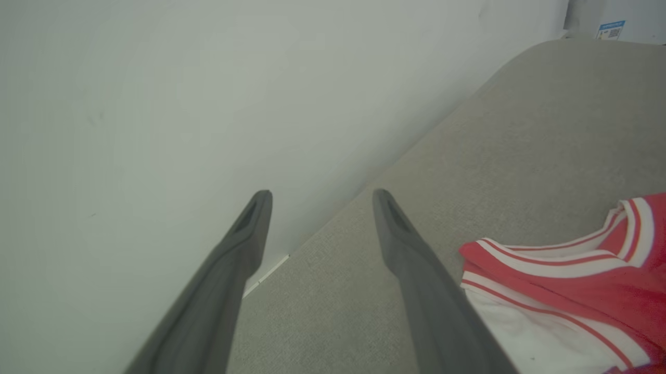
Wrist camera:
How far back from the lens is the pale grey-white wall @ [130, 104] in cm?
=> Approximately 31.8 cm.
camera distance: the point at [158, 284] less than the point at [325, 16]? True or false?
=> False
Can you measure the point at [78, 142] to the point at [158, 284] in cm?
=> I'd say 27.6 cm.
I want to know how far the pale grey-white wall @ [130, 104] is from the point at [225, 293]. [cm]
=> Estimated: 36.5 cm.
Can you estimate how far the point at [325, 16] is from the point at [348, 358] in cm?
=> Somewhere around 44.9 cm.
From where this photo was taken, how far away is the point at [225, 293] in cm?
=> Somewhere near 6.5 cm.
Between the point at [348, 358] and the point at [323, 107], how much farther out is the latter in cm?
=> My estimate is 20.7 cm.
